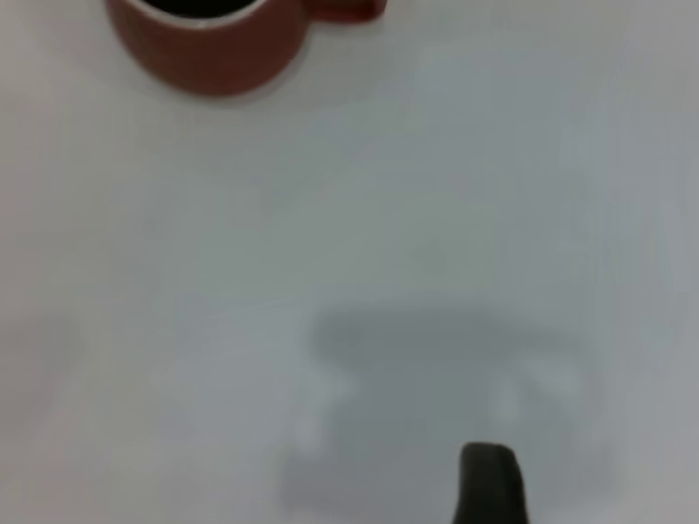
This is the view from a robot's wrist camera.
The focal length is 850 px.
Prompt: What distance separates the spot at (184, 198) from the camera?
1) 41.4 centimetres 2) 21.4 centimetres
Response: 1)

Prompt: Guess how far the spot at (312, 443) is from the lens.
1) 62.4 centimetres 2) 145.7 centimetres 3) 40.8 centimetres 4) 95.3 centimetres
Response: 3)

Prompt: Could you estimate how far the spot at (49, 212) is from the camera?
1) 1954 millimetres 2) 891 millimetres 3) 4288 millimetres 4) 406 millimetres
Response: 4)

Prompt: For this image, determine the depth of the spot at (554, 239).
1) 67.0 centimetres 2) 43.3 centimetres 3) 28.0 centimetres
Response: 2)

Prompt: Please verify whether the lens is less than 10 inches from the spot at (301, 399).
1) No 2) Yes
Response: 1)

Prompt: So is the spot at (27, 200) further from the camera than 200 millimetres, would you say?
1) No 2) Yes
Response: 2)

